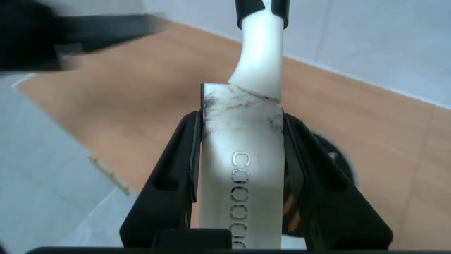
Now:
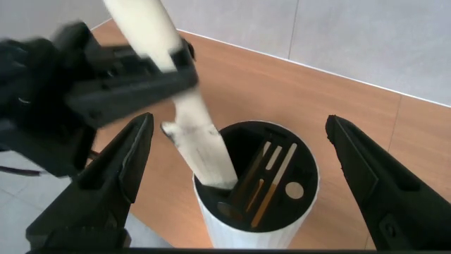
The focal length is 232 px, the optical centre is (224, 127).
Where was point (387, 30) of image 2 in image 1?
[423, 38]
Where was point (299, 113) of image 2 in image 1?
[324, 118]
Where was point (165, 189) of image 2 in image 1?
hidden
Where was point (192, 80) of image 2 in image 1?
moved
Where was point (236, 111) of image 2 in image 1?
hidden
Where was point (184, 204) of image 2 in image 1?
hidden
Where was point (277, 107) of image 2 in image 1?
[302, 112]
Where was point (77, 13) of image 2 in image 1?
[108, 12]
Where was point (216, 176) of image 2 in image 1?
moved
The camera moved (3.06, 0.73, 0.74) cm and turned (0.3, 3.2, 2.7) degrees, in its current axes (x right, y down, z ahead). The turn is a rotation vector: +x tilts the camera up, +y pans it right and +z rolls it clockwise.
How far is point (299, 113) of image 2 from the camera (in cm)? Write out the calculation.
Same point in image 1: (324, 118)
Lens distortion: small
Without the rotation = (324, 118) rotated by (-0.3, -3.2, -2.7) degrees = (308, 115)
Parallax in x = 308 - 299 = 9 px, too small to triangulate
Depth by eye ≈ 60.3 cm
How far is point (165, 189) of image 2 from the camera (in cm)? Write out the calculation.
Same point in image 1: hidden, so can't triangulate
Depth by eye ≈ 48.4 cm
